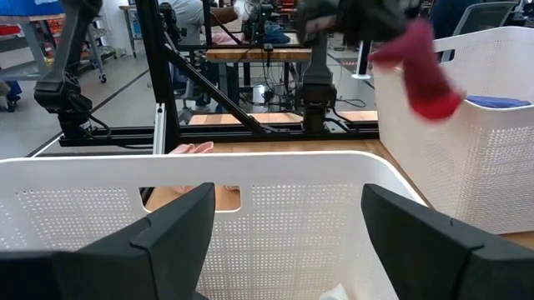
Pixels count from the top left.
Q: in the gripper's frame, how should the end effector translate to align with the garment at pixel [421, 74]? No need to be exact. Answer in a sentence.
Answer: Move 17 cm to the right and 3 cm up.
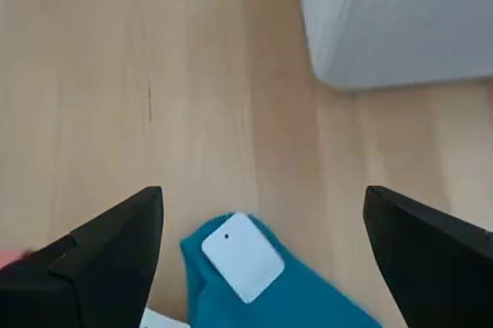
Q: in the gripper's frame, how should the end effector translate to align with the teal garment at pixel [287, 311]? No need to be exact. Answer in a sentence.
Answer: Move 3 cm to the right and 13 cm down.
